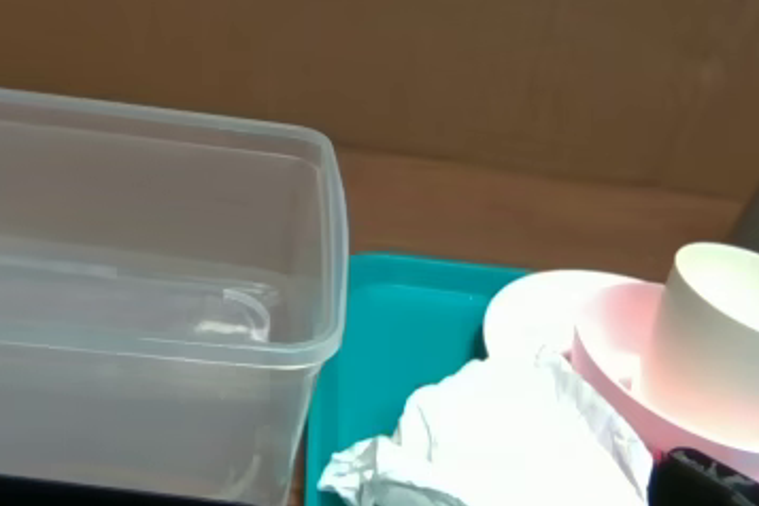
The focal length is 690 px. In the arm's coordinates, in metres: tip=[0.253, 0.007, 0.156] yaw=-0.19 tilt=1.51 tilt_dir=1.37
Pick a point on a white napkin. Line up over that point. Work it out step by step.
White napkin: pixel (507, 473)
Spot straight below the gripper: below the image
Gap right in the image: about 0.092 m
Gap up in the image: about 0.118 m
Image right, in the arm's axes = (cos(yaw), sin(yaw)) = (cos(-0.19), sin(-0.19)) = (0.982, -0.189)
Image up, in the arm's axes = (-sin(yaw), cos(yaw)) = (0.189, 0.982)
Move = gap right * image right + gap up * image up = 0.092 * (0.982, -0.189) + 0.118 * (0.189, 0.982) = (0.113, 0.098) m
New position = tip + move = (0.253, 0.007) + (0.113, 0.098) = (0.366, 0.105) m
Distance to move = sqrt(0.113^2 + 0.098^2) = 0.150 m
Lined up before moving (within 0.02 m)? 0.150 >= 0.02, so no
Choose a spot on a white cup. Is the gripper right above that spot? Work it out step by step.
White cup: pixel (753, 332)
Spot straight below the gripper: below the image
Gap right in the image: about 0.192 m
Gap up in the image: about 0.158 m
Image right, in the arm's axes = (cos(yaw), sin(yaw)) = (cos(-0.19), sin(-0.19)) = (0.982, -0.189)
Image up, in the arm's axes = (-sin(yaw), cos(yaw)) = (0.189, 0.982)
Move = gap right * image right + gap up * image up = 0.192 * (0.982, -0.189) + 0.158 * (0.189, 0.982) = (0.218, 0.119) m
New position = tip + move = (0.253, 0.007) + (0.218, 0.119) = (0.471, 0.126) m
Distance to move = sqrt(0.218^2 + 0.119^2) = 0.248 m
Lined up (within 0.02 m)? 0.248 >= 0.02, so no
